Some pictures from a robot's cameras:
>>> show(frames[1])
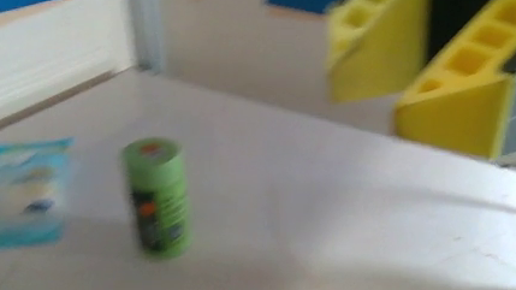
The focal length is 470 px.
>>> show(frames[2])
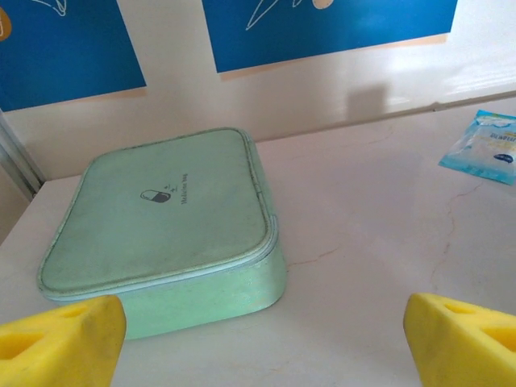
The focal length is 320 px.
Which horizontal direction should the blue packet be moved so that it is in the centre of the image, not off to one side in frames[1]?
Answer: Right
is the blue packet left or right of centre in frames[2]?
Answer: Right
